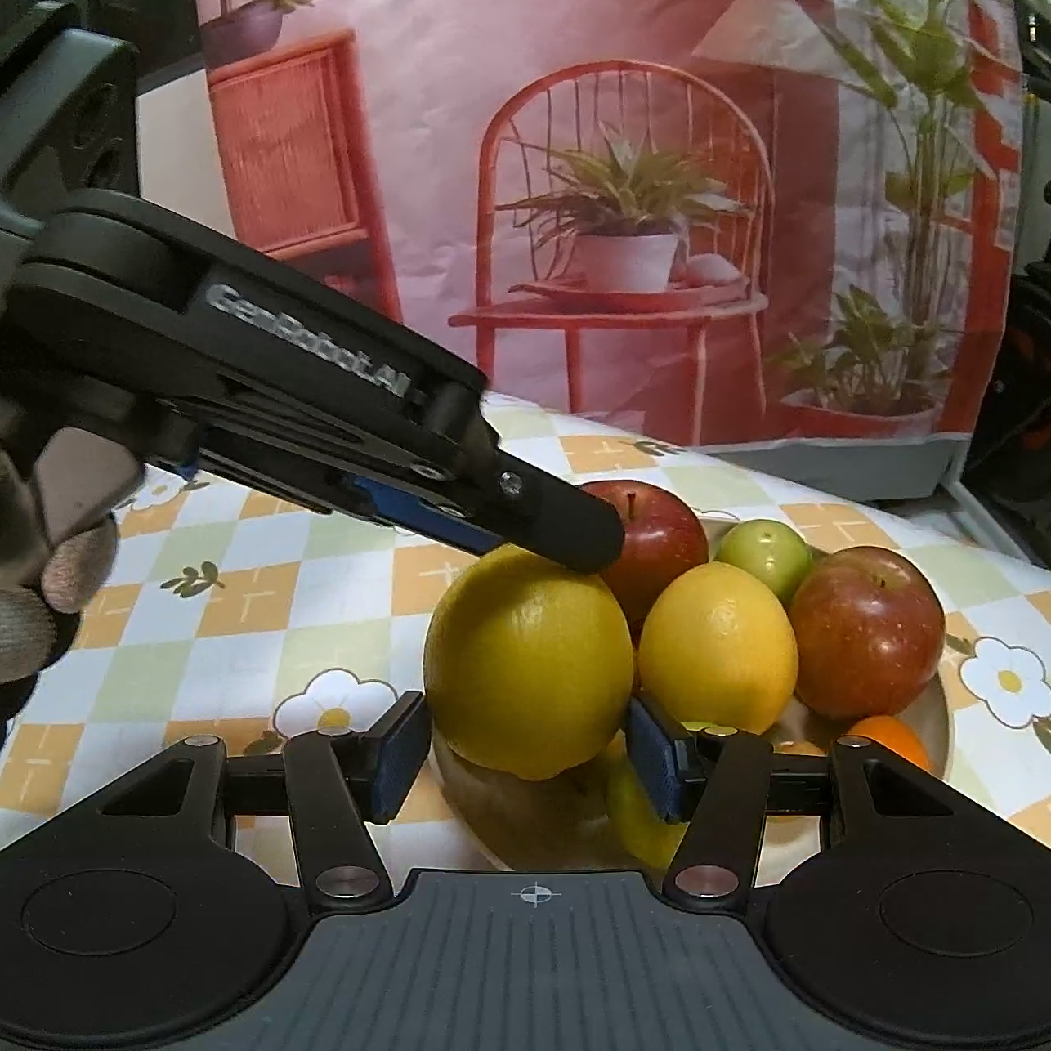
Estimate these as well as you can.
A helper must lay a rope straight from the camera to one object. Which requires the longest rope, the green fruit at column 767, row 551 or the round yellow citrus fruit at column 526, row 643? the green fruit
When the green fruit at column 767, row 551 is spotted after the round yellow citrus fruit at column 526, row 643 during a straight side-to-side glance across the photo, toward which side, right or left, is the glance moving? right
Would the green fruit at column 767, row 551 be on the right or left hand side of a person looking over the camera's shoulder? right
